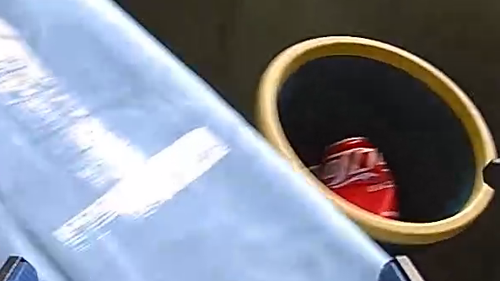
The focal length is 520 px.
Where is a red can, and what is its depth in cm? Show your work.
Position in the image: (354, 170)
Endpoints: (329, 146), (397, 208)
Size in the image = sqrt((397 - 329)**2 + (208 - 146)**2) = 92 px
Physical size ~ 9.3 cm
Distance = focal length * physical size / size in the image = 520 * 9.3 / 92 = 52.6 cm
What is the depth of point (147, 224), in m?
0.29
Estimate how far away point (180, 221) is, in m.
0.29
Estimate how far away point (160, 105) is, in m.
0.35
